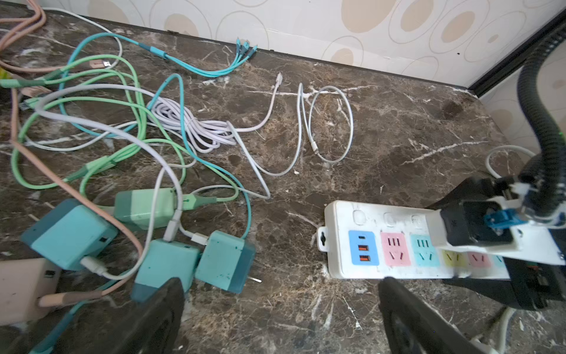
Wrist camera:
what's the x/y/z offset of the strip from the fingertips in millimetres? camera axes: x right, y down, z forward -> [89, 19, 122]
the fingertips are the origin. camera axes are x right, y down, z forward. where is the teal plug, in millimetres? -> [-50, 23, 85]
